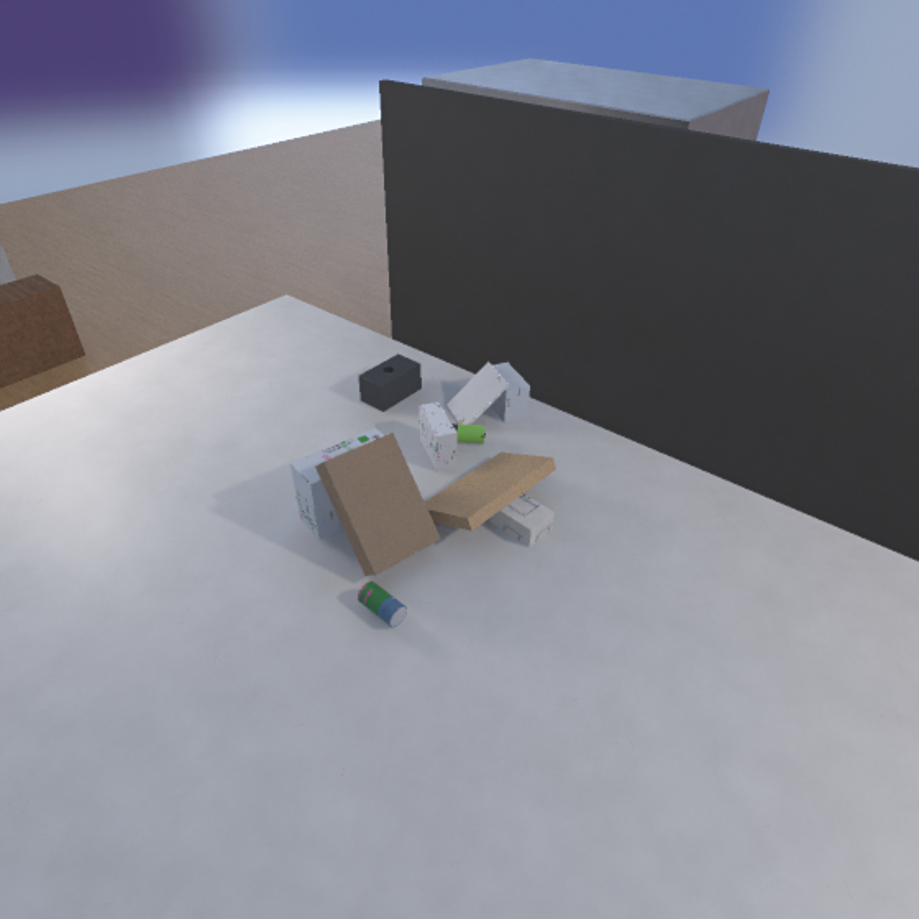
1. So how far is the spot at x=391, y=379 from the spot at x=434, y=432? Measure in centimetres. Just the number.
16.5
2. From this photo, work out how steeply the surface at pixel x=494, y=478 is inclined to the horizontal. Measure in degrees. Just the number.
24
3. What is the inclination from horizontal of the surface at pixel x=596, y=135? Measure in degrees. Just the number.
90
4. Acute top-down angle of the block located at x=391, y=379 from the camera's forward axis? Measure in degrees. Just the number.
38
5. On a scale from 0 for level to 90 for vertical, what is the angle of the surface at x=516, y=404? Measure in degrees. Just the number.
90
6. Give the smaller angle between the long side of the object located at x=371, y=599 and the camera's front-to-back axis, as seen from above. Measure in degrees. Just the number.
49
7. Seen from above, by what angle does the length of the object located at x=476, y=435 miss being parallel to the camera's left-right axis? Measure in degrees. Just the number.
5
